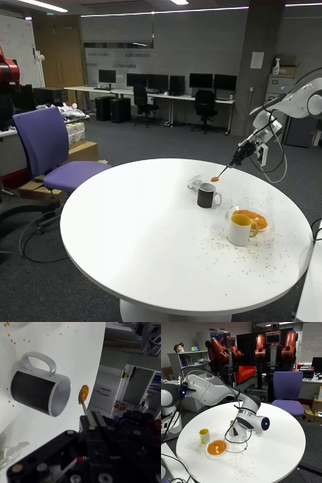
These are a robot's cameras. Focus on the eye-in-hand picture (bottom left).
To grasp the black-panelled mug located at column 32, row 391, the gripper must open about 12 cm.
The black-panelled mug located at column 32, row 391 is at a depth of 29 cm.
